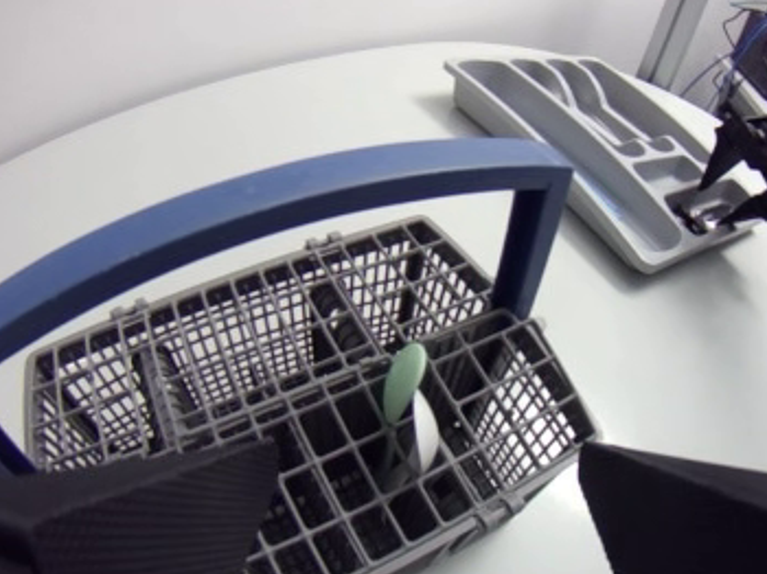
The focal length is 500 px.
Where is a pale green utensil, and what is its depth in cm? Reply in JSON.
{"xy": [413, 358], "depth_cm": 16.3}
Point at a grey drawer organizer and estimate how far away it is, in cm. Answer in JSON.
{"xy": [349, 529], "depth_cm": 16.0}
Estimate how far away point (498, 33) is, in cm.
81.8
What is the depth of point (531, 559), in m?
0.27
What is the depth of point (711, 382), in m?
0.37
